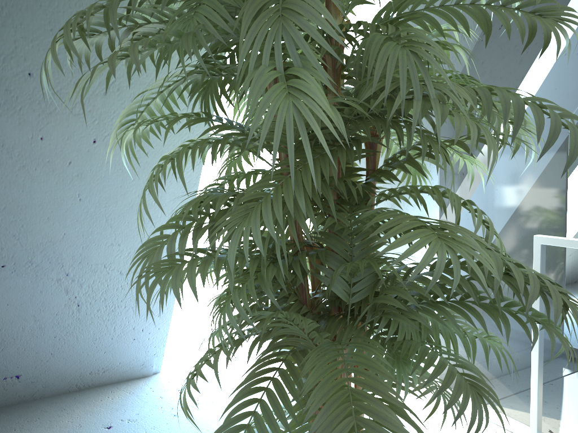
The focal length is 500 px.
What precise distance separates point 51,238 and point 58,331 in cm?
58

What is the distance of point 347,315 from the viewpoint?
102 centimetres

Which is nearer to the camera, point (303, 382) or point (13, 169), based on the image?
point (303, 382)

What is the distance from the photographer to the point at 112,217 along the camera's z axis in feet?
6.41

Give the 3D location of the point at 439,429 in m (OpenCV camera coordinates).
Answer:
(0.64, 0.91, 2.14)

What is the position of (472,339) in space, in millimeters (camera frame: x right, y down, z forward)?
(347, 232, 944)

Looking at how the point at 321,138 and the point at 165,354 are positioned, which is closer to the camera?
the point at 321,138

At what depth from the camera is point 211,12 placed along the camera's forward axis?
0.79 m

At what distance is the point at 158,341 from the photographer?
2.61 metres

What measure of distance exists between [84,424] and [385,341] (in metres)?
1.87

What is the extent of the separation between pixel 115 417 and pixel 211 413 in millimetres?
444

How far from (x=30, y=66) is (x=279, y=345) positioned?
1.11m

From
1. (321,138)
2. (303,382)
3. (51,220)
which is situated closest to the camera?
(321,138)

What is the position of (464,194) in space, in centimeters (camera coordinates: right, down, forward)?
(78, -10, 223)

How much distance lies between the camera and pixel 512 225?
6.67 feet

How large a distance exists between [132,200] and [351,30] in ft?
4.20

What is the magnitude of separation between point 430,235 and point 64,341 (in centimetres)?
213

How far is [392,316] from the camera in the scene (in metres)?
0.90

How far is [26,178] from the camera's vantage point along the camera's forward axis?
66.7 inches

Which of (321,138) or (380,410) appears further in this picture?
(380,410)

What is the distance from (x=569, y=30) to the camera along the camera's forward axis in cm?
178

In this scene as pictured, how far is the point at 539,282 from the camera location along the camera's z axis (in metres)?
0.80

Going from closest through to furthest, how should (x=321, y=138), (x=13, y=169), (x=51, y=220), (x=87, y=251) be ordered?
1. (x=321, y=138)
2. (x=13, y=169)
3. (x=51, y=220)
4. (x=87, y=251)
